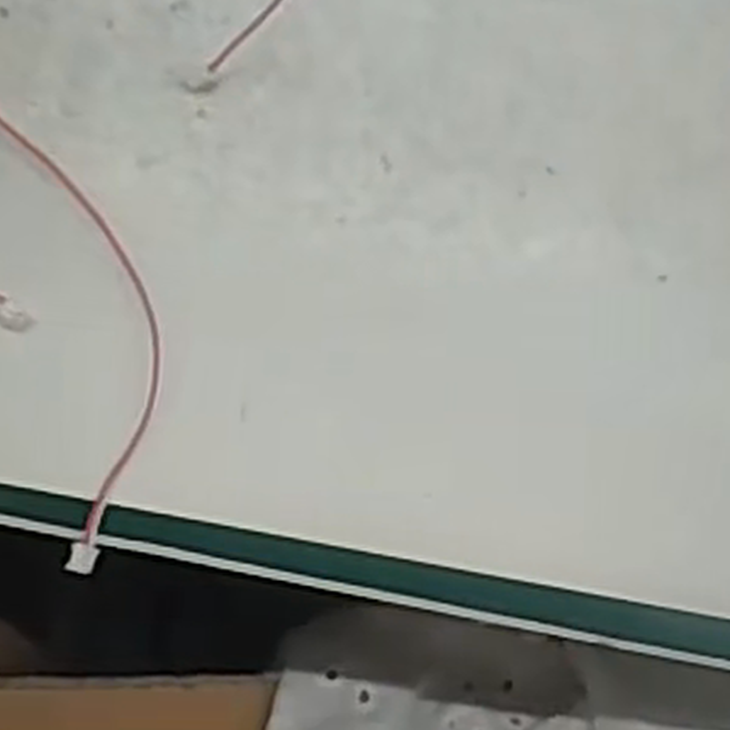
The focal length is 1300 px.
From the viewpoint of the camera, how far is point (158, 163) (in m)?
0.235

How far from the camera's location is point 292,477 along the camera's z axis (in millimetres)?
241

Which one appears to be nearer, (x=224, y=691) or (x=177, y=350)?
(x=177, y=350)

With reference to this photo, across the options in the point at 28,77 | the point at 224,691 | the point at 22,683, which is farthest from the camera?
the point at 224,691

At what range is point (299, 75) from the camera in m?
0.241

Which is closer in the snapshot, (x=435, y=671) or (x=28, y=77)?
(x=28, y=77)

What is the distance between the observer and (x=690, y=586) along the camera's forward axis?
244 mm

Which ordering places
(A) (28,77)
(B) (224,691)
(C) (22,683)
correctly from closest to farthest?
(A) (28,77), (C) (22,683), (B) (224,691)

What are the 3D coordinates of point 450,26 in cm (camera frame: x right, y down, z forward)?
(1.6, -6.4, 24.4)

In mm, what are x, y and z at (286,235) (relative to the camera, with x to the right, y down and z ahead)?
(-14, -24, 238)

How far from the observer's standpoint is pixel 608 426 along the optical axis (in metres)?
0.243

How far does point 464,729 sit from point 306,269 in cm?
19.6

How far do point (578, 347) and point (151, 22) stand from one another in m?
0.098

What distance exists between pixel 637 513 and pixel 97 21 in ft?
0.439

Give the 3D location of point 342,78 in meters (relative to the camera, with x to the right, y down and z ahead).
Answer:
(-0.004, -0.053, 0.242)

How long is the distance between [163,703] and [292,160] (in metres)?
0.176

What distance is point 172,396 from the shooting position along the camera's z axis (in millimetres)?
236

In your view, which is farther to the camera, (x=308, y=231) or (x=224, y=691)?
(x=224, y=691)

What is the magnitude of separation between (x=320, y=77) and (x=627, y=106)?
0.059 m

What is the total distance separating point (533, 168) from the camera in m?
0.244

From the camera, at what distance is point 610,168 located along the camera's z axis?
245mm

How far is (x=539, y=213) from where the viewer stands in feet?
0.797

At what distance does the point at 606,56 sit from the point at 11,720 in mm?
209
